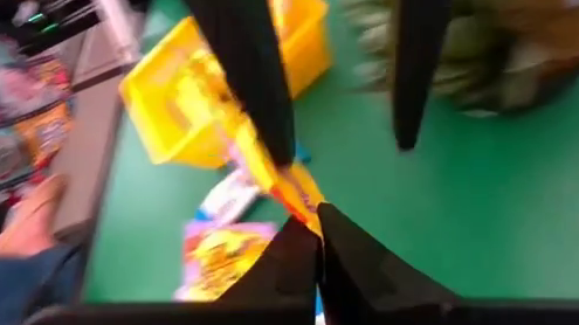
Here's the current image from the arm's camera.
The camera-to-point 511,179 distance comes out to 8.3 in.
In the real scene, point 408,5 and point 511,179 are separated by 6.5 in, point to point.
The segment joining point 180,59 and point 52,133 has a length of 74.3 in.
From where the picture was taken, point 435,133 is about 9.5 in away.
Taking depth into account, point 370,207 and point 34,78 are 84.6 in apart.
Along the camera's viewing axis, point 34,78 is 73.6 in out.
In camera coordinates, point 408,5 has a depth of 3.2 in.
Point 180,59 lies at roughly 12.7 in from the camera.
